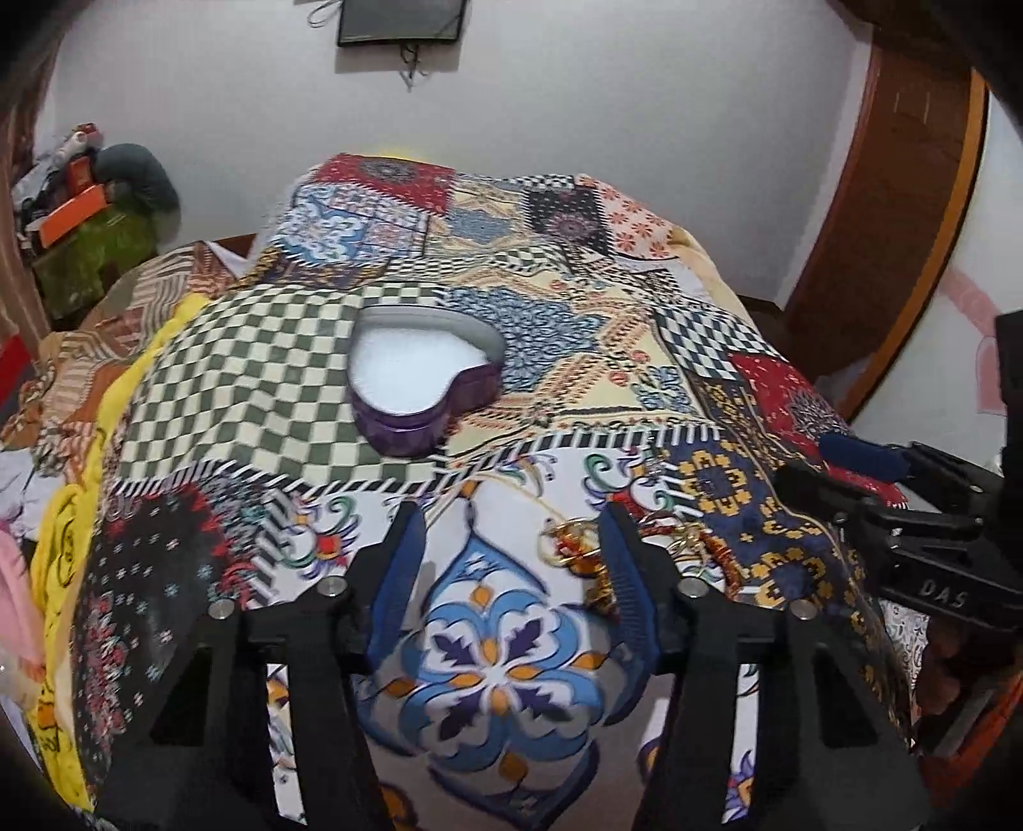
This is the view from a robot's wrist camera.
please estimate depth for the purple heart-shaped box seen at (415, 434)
~20.2 centimeters
